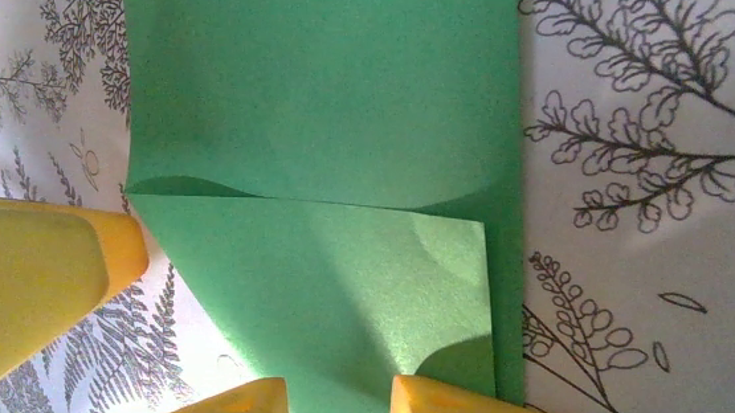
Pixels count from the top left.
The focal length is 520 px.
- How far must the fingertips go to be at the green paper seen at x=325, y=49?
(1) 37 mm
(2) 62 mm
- (2)
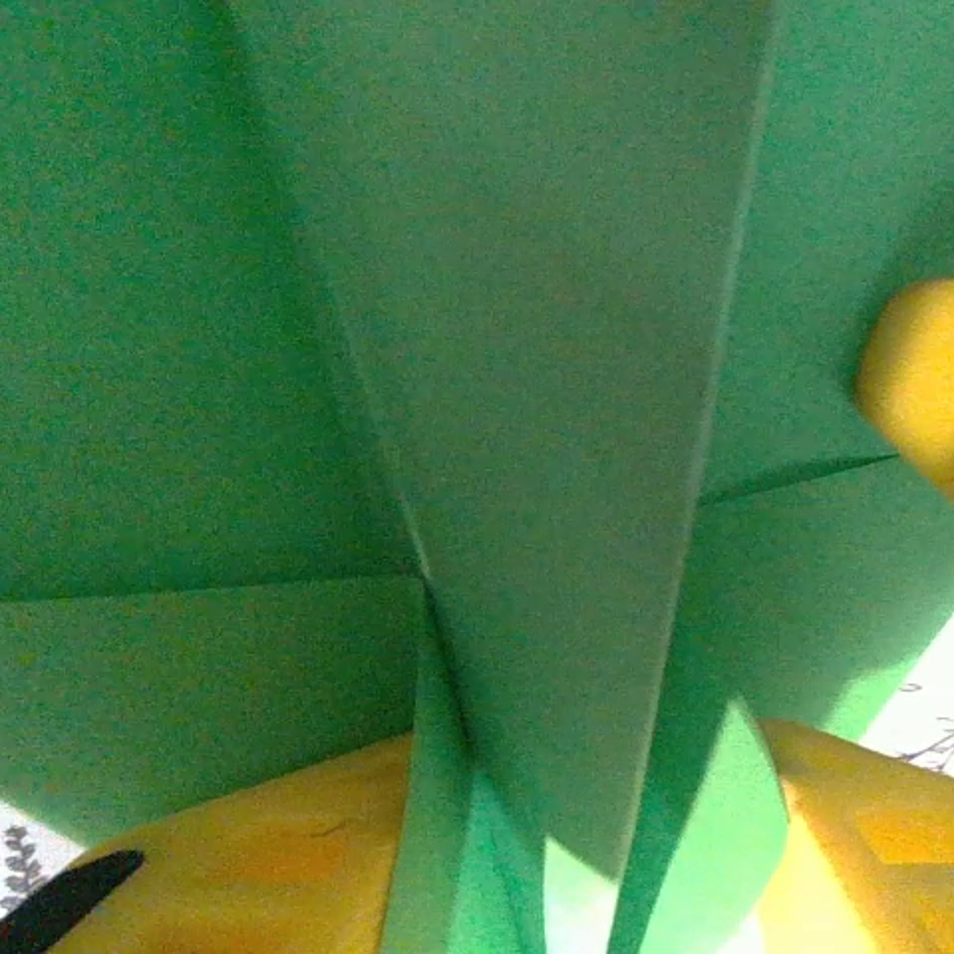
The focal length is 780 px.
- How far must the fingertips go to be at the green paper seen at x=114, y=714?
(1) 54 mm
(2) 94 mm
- (1)
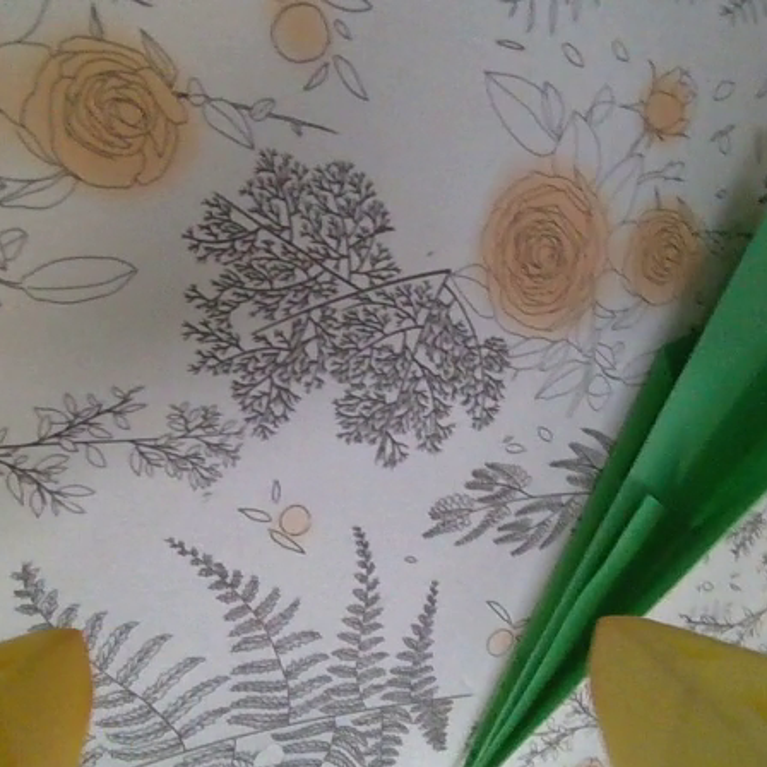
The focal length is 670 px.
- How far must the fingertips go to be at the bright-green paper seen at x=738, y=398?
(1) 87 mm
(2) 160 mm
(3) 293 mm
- (2)
